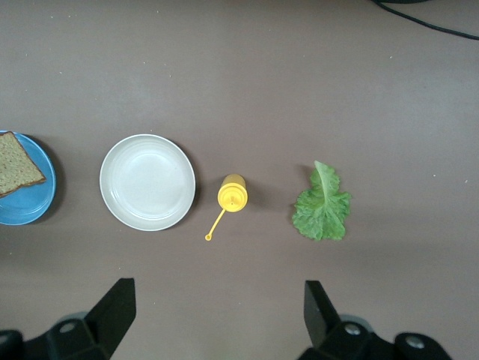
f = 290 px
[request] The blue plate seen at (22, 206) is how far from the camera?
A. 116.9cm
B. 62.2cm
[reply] B
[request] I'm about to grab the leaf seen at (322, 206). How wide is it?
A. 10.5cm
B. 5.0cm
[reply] A
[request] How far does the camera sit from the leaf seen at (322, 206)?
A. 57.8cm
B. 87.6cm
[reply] A
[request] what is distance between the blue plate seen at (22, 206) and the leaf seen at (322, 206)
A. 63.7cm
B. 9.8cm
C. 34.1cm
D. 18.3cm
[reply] A
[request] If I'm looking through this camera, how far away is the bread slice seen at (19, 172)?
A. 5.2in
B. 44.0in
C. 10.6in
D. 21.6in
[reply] D
